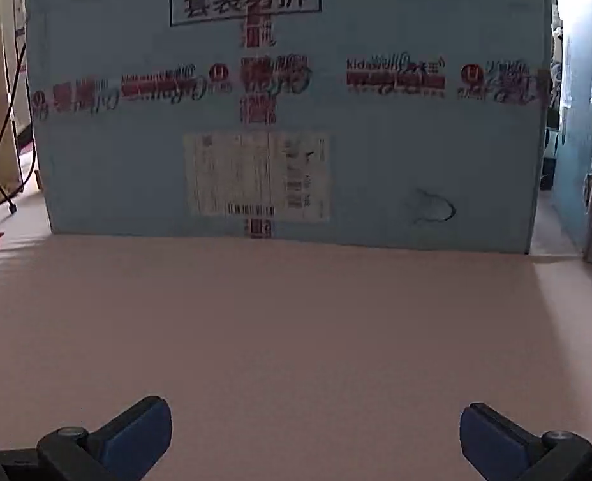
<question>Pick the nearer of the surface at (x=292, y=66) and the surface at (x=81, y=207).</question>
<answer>surface at (x=292, y=66)</answer>
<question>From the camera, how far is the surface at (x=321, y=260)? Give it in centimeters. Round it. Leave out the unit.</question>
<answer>37</answer>
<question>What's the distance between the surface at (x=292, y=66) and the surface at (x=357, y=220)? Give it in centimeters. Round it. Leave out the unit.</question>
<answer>14</answer>
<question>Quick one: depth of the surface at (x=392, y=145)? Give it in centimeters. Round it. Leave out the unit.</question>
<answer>36</answer>
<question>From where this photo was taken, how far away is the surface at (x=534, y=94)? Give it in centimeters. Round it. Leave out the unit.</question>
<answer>32</answer>
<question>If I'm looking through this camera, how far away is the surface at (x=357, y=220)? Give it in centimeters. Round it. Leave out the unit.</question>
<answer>39</answer>
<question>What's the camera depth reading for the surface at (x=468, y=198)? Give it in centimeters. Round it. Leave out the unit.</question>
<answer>36</answer>
